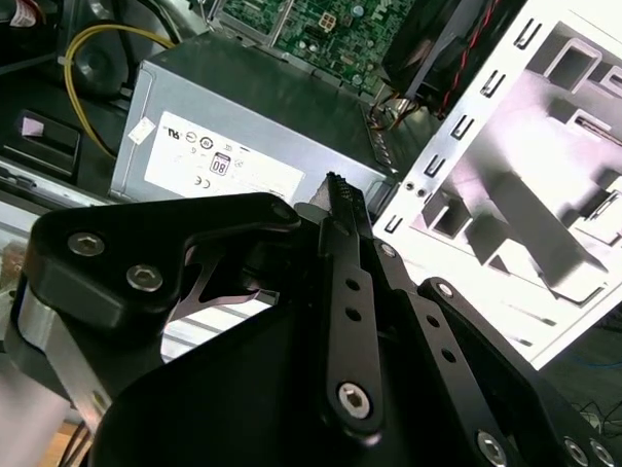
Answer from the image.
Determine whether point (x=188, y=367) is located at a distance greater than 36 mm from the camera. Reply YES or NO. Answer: YES
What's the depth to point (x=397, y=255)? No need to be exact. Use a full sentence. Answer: The distance from the camera to point (x=397, y=255) is 130 mm.
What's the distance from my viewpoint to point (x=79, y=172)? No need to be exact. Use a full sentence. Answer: Point (x=79, y=172) is at a depth of 236 mm.
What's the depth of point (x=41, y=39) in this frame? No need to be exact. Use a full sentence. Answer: The camera's distance to point (x=41, y=39) comes out to 293 mm.
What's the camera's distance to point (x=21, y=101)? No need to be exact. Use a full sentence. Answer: From the look of it, point (x=21, y=101) is 282 mm from the camera.
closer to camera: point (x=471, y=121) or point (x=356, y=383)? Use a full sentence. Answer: In this photo, of point (x=471, y=121) and point (x=356, y=383), the one closer to the camera is point (x=356, y=383).
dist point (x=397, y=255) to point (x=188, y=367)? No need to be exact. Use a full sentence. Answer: From point (x=397, y=255) to point (x=188, y=367) it is 80 mm.
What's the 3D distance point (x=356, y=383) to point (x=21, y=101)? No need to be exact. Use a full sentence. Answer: The Euclidean distance from point (x=356, y=383) to point (x=21, y=101) measures 324 mm.
